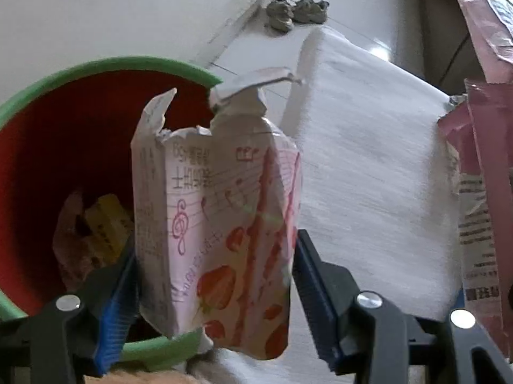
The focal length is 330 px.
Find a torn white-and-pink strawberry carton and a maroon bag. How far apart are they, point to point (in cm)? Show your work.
Torn white-and-pink strawberry carton: pixel (218, 226), depth ≈ 9.6 cm
Maroon bag: pixel (503, 204), depth ≈ 11.3 cm
Gap in the image plane ≈ 13.5 cm
Depth gap = 11.3 - 9.6 = 1.7 cm
Straight-line distance = √(gap in the image plane² + depth gap²) = √(13.5² + 1.7²) = 13.6 cm
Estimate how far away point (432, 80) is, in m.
1.035
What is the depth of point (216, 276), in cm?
9.5
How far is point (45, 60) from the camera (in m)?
0.368
